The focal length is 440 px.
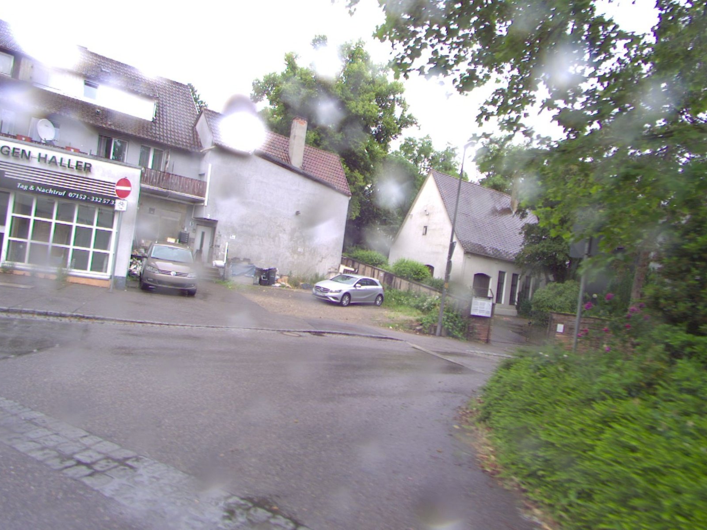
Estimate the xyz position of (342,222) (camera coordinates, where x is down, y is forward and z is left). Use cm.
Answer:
(-272, 2896, 76)

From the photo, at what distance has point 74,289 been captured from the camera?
11740 millimetres

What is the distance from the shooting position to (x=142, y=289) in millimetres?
14936

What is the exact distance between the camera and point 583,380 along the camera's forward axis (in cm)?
441

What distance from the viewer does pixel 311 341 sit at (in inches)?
435

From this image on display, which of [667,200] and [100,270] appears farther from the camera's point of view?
[100,270]

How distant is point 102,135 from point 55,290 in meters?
14.9

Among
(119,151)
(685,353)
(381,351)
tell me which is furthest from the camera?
(119,151)

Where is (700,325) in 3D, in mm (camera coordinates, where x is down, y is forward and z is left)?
(599, 4506, -3585)

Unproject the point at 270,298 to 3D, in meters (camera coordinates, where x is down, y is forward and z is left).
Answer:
(1.42, 18.93, 3.61)

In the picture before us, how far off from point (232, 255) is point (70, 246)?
12236 millimetres

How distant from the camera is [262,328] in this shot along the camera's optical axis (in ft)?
39.1

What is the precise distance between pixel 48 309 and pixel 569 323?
20.8 metres

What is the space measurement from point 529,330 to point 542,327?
79 cm

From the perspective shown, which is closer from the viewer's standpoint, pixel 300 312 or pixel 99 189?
pixel 99 189

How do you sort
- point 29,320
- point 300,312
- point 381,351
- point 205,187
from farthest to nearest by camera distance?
point 205,187 → point 300,312 → point 381,351 → point 29,320

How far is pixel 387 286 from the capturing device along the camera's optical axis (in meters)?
25.4

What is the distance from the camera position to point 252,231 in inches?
1024

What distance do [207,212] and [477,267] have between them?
18.6 metres

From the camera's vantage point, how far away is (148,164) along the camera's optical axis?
24.3 metres

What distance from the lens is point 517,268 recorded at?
3166cm

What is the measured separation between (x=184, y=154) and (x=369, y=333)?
16610mm

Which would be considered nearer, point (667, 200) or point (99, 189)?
point (667, 200)
